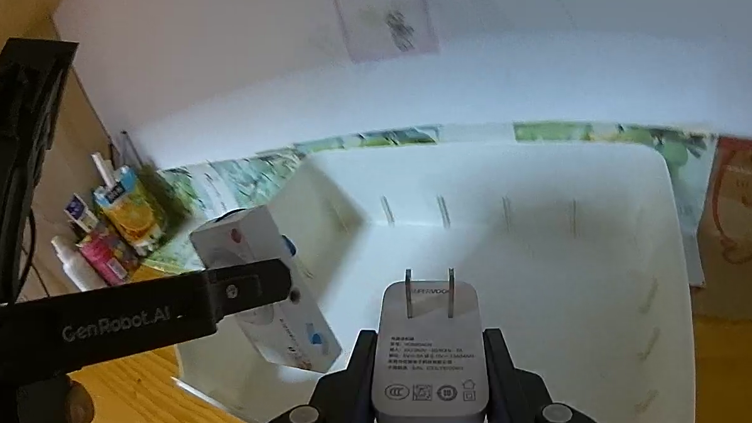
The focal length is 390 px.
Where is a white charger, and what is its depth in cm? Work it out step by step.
Pixel: (430, 376)
Edge pixels: (373, 378), (487, 378)
Size in pixels = 487 - 373 = 114 px
Physical size ≈ 3.0 cm
Depth = focal length × physical size / size in pixels = 390 × 3.0 / 114 = 10.3 cm
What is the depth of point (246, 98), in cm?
33.3
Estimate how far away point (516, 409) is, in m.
0.079
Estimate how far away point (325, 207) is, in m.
0.377
